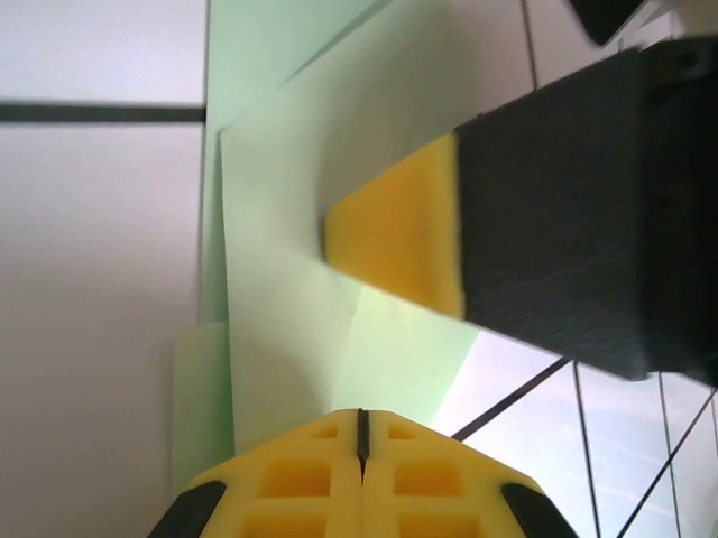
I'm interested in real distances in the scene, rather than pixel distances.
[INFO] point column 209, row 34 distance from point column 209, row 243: 1.8 in
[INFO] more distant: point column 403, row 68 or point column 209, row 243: Point column 403, row 68
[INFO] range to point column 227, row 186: 3.7 in
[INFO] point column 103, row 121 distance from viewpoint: 3.2 in
